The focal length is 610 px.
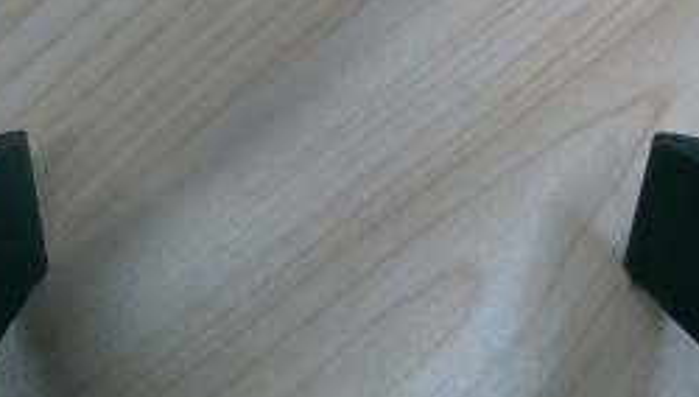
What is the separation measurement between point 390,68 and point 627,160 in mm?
48

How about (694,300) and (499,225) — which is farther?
(499,225)

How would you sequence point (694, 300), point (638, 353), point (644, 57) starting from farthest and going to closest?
point (644, 57), point (638, 353), point (694, 300)

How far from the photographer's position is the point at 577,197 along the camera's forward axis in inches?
4.58

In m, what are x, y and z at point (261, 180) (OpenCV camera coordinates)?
(-0.017, -0.003, 0.112)

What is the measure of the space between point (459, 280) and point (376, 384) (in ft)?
0.07

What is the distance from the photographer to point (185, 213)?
0.11m

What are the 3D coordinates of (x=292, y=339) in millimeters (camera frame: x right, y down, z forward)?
(-10, 23, 103)

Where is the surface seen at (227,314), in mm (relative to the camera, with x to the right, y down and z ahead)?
(-21, 20, 103)

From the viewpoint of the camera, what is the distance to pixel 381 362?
0.10 metres

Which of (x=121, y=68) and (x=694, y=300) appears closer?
(x=694, y=300)

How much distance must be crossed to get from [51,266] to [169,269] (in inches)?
0.81

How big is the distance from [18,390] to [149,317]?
24 millimetres

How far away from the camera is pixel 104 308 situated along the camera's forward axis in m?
0.10

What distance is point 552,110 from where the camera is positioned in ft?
0.40

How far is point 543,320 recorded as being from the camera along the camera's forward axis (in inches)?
4.25

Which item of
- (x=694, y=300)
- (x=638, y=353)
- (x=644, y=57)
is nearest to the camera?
(x=694, y=300)

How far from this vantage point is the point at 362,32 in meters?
0.12

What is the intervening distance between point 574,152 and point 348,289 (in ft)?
0.17

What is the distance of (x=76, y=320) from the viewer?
0.10 meters

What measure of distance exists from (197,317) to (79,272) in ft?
0.07

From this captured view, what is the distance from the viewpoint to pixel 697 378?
10.7cm
